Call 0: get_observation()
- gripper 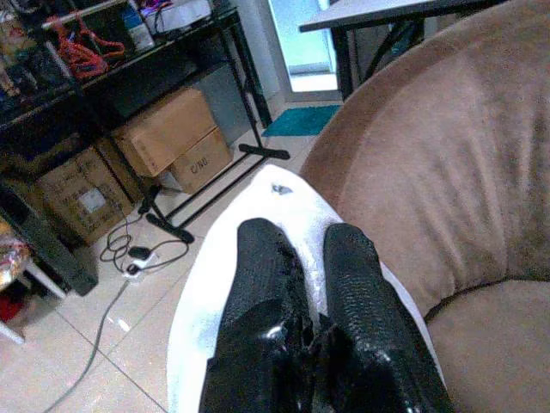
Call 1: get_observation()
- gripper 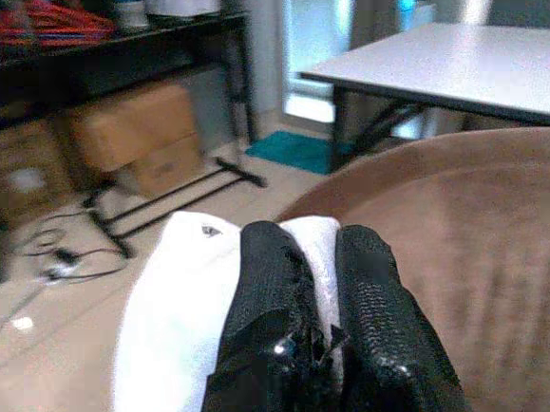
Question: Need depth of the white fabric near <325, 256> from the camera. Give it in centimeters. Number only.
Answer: 8.0

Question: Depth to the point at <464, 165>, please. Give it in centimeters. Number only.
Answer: 46.5

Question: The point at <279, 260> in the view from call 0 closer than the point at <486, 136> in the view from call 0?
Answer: Yes.

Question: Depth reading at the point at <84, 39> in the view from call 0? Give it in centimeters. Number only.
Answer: 120.4

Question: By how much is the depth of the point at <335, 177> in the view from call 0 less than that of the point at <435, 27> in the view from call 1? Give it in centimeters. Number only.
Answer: 66.0

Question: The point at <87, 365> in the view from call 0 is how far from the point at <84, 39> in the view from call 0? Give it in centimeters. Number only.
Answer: 108.6

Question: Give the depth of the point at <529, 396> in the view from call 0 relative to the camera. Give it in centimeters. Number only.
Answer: 40.2

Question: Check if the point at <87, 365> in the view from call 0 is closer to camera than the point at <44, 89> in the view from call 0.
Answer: Yes.

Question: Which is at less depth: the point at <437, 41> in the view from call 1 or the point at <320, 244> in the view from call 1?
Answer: point at <320, 244> in the view from call 1

